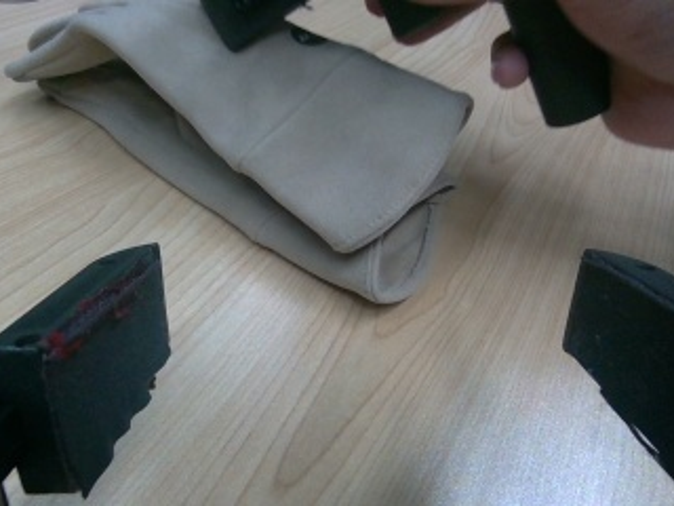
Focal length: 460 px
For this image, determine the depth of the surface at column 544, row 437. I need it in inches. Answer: Estimated at 5.5 inches.
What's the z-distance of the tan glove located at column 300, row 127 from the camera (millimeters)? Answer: 175 millimeters.
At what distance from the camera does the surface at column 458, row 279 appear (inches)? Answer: 7.1 inches from the camera.
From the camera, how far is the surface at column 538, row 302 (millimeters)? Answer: Maybe 177 millimeters.
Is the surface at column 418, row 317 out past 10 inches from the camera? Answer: no
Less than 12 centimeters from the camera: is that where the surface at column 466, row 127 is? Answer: no
